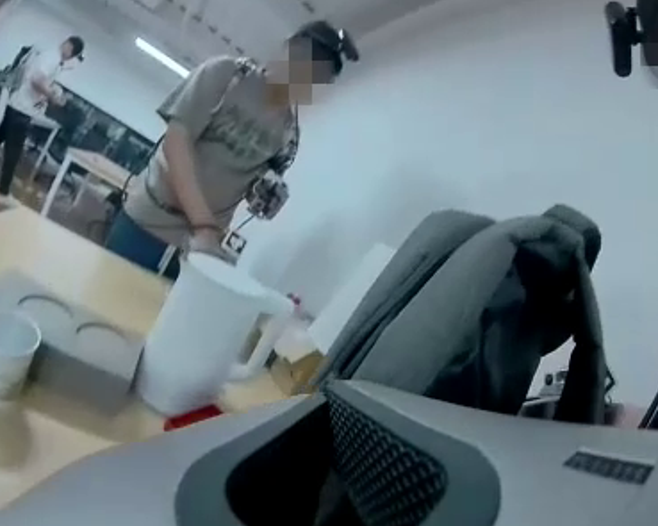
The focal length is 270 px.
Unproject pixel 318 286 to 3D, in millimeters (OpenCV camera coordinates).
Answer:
(-43, 93, 1074)

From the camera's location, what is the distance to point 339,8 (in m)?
1.970

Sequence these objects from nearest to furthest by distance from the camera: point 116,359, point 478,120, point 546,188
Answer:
point 116,359 < point 546,188 < point 478,120

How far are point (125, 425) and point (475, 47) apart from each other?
1750 millimetres

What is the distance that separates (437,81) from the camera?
107.9 centimetres

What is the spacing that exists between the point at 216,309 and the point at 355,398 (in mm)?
291

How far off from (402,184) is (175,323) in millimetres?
893

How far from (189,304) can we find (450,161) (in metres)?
0.907

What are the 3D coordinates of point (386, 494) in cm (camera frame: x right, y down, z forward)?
(1.8, 7.5, 7.1)

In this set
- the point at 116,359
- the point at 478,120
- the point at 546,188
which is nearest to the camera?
the point at 116,359

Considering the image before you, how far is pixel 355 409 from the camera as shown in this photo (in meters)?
0.088

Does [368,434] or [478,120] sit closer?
[368,434]

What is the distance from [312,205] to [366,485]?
132.6 centimetres

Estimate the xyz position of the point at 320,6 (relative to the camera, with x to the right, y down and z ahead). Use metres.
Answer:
(-0.091, -2.539, 2.029)

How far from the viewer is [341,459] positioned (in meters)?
0.095

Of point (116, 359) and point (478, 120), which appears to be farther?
point (478, 120)

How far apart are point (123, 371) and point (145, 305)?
0.370m

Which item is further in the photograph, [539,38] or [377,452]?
[539,38]

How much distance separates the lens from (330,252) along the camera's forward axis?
110.7 cm

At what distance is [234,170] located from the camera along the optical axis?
2.839 feet

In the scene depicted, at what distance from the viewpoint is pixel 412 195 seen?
925 mm

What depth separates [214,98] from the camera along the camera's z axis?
732mm

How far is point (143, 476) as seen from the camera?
0.048 meters
